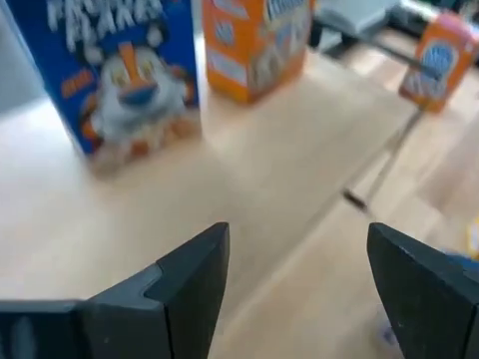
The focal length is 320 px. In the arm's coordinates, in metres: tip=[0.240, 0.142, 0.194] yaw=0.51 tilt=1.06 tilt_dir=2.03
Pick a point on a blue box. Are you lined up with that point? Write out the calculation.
Blue box: pixel (110, 46)
Spot straight below the gripper: (283, 302)
Error right in the picture ≈ -0.084 m
Error up in the picture ≈ 0.080 m
Picture right, in the arm's axes = (cos(yaw), sin(yaw)) = (cos(0.51), sin(0.51)) = (0.873, 0.488)
Picture up, in the arm's axes = (-sin(yaw), cos(yaw)) = (-0.488, 0.873)
Move = error right × picture right + error up × picture up = -0.084 × (0.873, 0.488) + 0.080 × (-0.488, 0.873) = (-0.112, 0.029) m
New position = tip + move = (0.240, 0.142) + (-0.112, 0.029) = (0.128, 0.171) m
Length of the move = √((-0.112)² + 0.029²) = 0.116 m
Lined up (within 0.02 m)? 0.116 ≥ 0.02, so no
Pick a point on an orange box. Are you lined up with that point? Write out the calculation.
Orange box: pixel (256, 30)
Spot straight below the gripper: (283, 302)
Error right in the picture ≈ -0.021 m
Error up in the picture ≈ 0.140 m
Picture right, in the arm's axes = (cos(yaw), sin(yaw)) = (cos(0.51), sin(0.51)) = (0.873, 0.488)
Picture up, in the arm's axes = (-sin(yaw), cos(yaw)) = (-0.488, 0.873)
Move = error right × picture right + error up × picture up = -0.021 × (0.873, 0.488) + 0.140 × (-0.488, 0.873) = (-0.087, 0.112) m
New position = tip + move = (0.240, 0.142) + (-0.087, 0.112) = (0.153, 0.254) m
Length of the move = √((-0.087)² + 0.112²) = 0.142 m
Lined up (within 0.02 m)? 0.142 ≥ 0.02, so no
